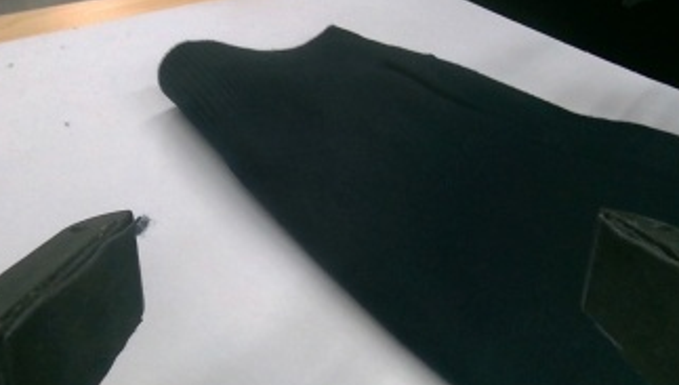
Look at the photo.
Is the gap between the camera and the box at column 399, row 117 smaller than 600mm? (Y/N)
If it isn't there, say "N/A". N/A
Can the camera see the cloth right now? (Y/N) Y
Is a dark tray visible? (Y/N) N
